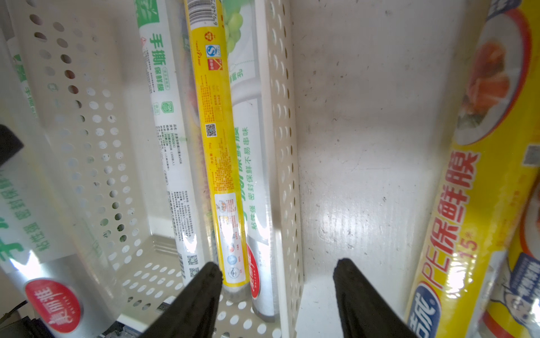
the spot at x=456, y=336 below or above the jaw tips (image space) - below
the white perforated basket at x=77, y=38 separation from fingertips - 308mm
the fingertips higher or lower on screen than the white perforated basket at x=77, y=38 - lower
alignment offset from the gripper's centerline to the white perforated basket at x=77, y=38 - left: 221mm, up: 113mm
